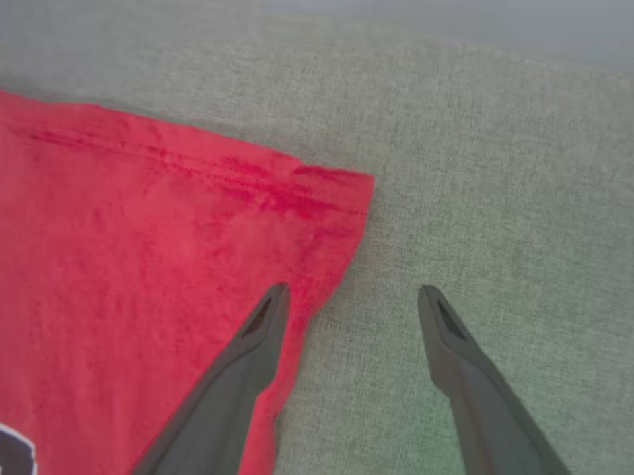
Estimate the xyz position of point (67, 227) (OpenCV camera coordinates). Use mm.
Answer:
(-124, -5, 172)

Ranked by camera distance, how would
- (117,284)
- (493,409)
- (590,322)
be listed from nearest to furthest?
(493,409) → (590,322) → (117,284)

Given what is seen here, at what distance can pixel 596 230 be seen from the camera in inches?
5.35

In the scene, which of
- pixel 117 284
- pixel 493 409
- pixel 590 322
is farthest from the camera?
pixel 117 284

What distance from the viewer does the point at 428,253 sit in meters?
0.150

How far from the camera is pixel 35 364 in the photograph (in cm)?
17.2

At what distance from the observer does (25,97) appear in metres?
0.188

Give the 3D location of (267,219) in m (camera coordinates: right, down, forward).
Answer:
(-0.023, -0.009, 0.158)

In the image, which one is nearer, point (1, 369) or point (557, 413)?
point (557, 413)

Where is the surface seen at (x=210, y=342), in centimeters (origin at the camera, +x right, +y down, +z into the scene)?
(-5.0, 4.9, 15.8)

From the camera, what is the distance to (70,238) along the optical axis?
0.561 feet

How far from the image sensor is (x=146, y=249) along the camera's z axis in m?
0.166

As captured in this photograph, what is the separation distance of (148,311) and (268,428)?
0.080m

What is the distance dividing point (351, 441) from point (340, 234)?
93mm

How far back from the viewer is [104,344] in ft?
0.549

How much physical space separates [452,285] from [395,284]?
0.027 metres

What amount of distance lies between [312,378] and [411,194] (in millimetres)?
97

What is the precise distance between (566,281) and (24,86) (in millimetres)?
300

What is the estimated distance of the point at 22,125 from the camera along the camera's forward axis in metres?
0.182

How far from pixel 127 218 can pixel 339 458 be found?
151 millimetres

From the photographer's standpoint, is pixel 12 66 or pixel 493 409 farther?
pixel 12 66

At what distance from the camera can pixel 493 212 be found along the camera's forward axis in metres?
0.147
